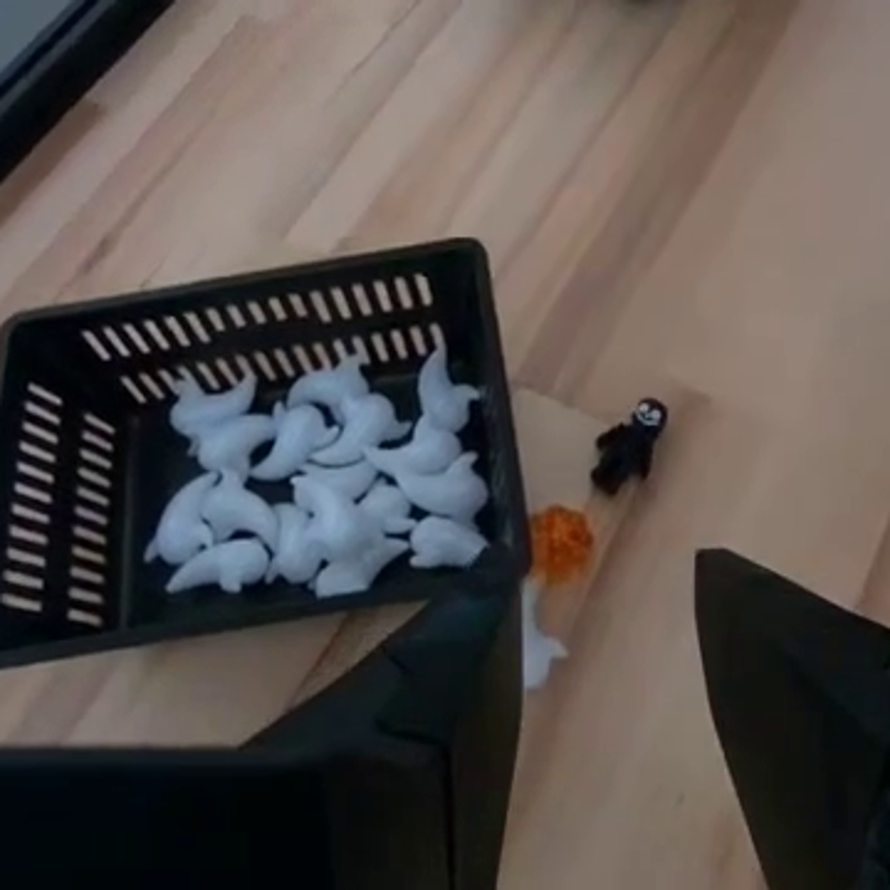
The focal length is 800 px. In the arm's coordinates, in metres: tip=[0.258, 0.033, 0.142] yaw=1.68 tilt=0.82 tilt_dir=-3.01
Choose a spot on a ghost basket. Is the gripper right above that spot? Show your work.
Ghost basket: at (50, 495)
Where the gripper would land: (602, 738)
Error right in the picture ≈ -0.171 m
Error up in the picture ≈ 0.068 m
Picture right, in the arm's axes = (cos(yaw), sin(yaw)) = (cos(1.68), sin(1.68)) = (-0.109, 0.994)
Picture up, in the arm's axes = (-sin(yaw), cos(yaw)) = (-0.994, -0.109)
Move = error right × picture right + error up × picture up = -0.171 × (-0.109, 0.994) + 0.068 × (-0.994, -0.109) = (-0.049, -0.177) m
Goal = tip + move = (0.258, 0.033) + (-0.049, -0.177) = (0.209, -0.144) m
Length of the move = √((-0.049)² + (-0.177)²) = 0.184 m
Lined up (within 0.02 m)? 0.184 ≥ 0.02, so no
